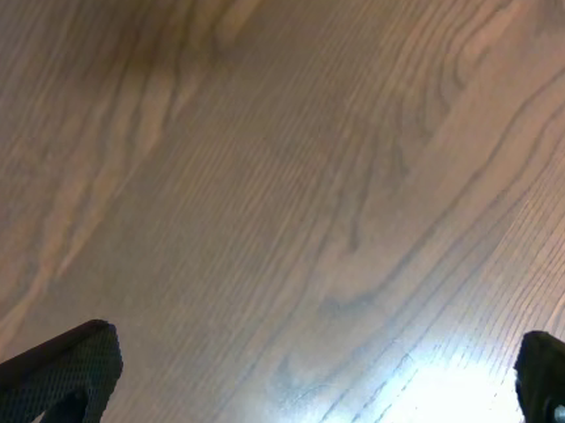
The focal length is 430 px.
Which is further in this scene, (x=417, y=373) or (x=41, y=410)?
(x=417, y=373)

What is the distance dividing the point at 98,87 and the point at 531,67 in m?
0.36

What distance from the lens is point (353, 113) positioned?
0.34 metres

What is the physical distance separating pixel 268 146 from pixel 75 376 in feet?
0.90

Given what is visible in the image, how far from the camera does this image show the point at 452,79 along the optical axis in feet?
1.13

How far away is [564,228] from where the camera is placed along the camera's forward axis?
34.3cm

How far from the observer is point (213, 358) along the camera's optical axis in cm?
34.1

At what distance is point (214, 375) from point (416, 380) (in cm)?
16.3

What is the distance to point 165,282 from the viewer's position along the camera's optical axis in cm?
34.2

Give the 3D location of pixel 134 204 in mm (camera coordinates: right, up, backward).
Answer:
(-115, 5, -343)

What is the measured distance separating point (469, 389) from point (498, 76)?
26.4 cm

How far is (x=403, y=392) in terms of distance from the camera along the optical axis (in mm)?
341

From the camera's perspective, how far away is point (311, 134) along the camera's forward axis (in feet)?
1.13

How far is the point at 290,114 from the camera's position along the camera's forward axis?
0.34 meters

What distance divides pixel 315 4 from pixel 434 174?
0.17 metres

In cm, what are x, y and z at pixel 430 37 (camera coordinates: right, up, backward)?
(12.5, 14.7, -34.6)

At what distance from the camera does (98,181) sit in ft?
1.13

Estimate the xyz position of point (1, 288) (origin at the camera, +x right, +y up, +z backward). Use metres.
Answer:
(-0.214, -0.059, -0.342)

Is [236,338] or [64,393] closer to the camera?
[64,393]

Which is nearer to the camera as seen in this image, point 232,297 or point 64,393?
point 64,393

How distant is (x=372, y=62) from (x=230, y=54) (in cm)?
11.7
